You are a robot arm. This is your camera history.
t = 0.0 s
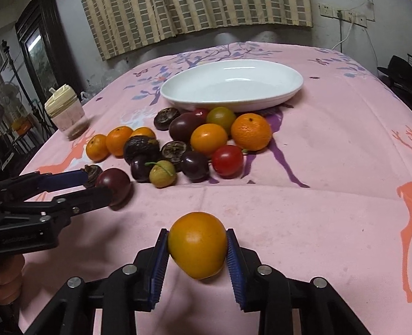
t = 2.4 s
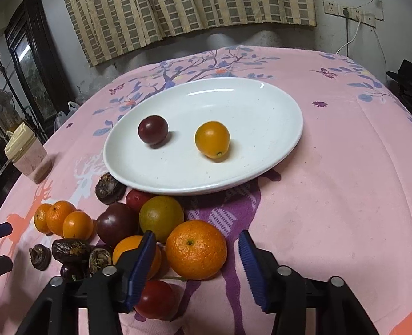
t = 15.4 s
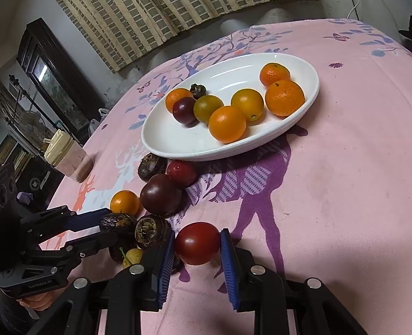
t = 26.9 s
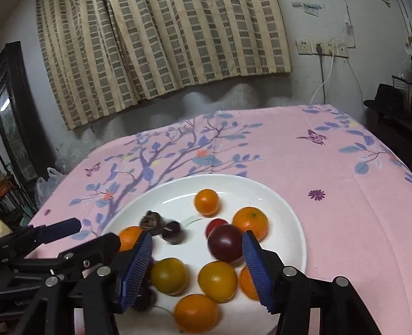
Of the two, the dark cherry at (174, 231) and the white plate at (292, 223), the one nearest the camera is the white plate.
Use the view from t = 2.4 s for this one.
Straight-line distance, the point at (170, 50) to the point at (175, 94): 897mm.
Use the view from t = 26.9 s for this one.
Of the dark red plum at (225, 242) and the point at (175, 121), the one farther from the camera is the point at (175, 121).
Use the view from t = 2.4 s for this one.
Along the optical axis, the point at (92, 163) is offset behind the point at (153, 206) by 127mm.
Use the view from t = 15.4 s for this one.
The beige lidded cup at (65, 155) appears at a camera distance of 328mm.
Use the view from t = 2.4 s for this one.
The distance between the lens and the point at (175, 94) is 322mm.
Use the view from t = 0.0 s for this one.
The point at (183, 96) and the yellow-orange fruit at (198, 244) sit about 304mm from each other.
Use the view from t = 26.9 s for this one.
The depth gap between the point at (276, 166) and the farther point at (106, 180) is 101mm.
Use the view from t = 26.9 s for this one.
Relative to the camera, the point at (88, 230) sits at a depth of 290mm.
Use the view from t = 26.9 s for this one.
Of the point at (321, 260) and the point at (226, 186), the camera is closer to the point at (321, 260).
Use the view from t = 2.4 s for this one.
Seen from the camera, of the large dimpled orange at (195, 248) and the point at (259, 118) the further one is the point at (259, 118).
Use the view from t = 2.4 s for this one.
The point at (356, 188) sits 142mm from the camera.
